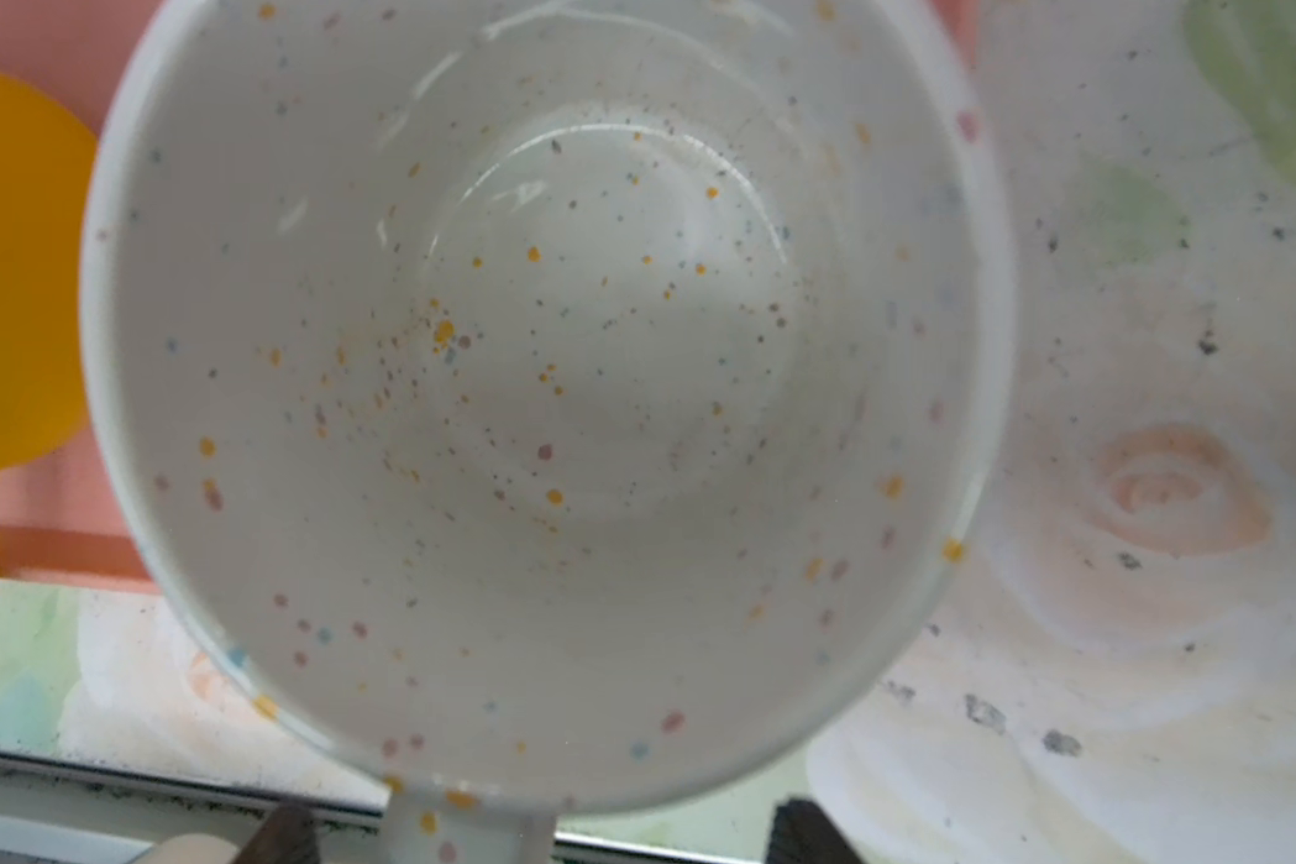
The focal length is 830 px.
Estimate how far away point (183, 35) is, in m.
0.080
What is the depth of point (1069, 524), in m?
0.159
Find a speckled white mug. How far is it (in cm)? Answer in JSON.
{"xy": [554, 282], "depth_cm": 16.6}
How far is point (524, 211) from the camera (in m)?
0.165
